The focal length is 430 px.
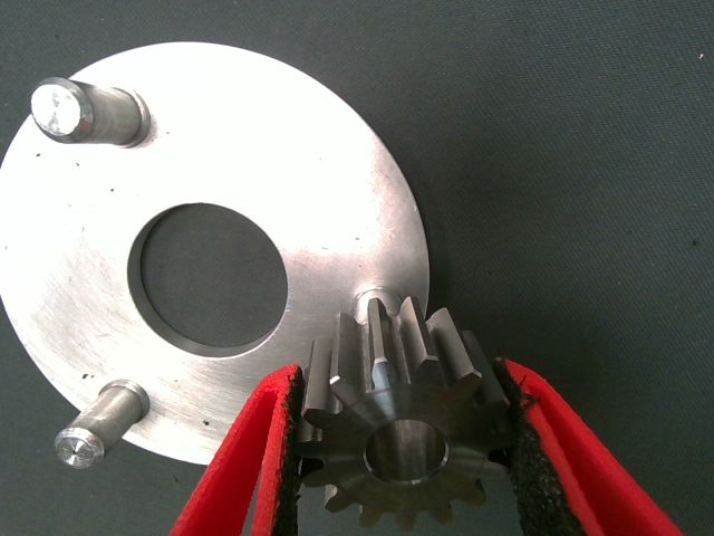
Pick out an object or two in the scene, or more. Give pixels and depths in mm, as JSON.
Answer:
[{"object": "disc", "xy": [336, 191], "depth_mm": 122}]

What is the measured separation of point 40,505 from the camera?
0.559 feet

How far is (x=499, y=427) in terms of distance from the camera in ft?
0.26

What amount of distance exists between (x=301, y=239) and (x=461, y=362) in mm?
66

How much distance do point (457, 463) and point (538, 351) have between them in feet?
0.25

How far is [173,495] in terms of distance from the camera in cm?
16.5

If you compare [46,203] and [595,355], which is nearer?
[46,203]

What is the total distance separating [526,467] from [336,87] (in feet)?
0.34

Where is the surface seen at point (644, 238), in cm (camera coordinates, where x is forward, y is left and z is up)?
(13.2, -8.8, 1.2)

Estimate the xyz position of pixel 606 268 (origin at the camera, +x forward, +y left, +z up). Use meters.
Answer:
(0.135, -0.078, 0.002)

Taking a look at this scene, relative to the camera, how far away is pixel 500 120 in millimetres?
123

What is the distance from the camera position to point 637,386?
148 millimetres

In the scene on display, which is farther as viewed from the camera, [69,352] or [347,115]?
[69,352]

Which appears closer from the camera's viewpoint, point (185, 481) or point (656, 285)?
point (656, 285)

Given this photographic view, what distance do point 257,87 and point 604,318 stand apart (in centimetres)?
12.8

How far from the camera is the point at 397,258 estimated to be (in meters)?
0.13

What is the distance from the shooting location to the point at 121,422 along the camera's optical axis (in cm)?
13.1

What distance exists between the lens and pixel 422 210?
0.13m
